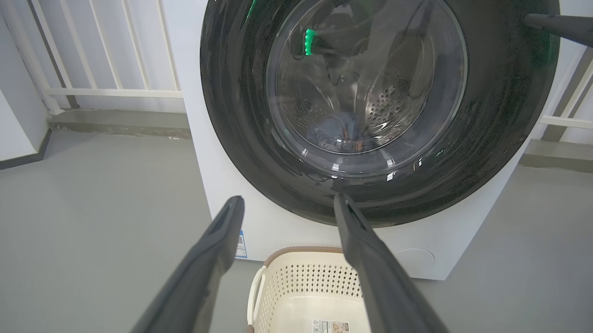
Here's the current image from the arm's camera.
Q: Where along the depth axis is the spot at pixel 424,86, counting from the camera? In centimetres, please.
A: approximately 33 centimetres
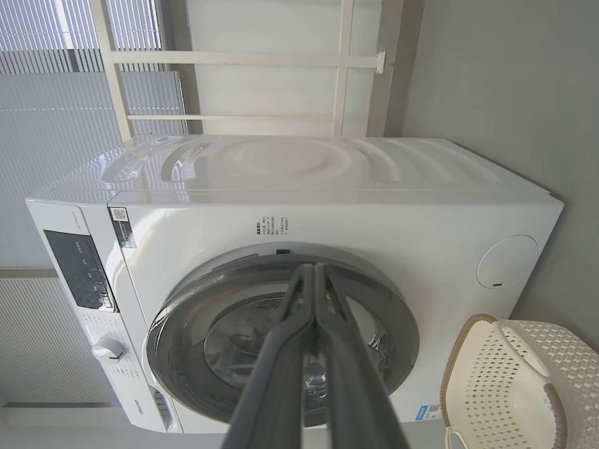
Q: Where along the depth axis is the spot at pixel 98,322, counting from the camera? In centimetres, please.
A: approximately 50 centimetres
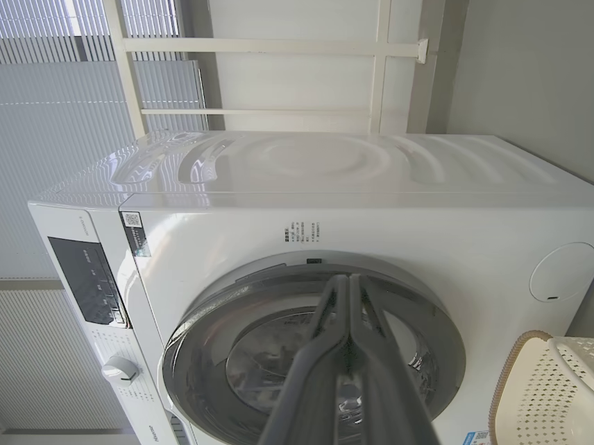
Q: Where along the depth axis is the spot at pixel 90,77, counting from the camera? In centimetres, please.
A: approximately 111 centimetres
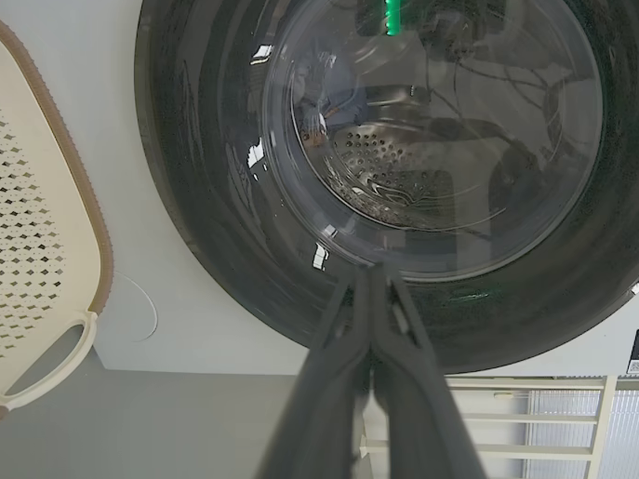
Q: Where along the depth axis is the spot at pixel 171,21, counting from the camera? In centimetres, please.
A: approximately 33 centimetres
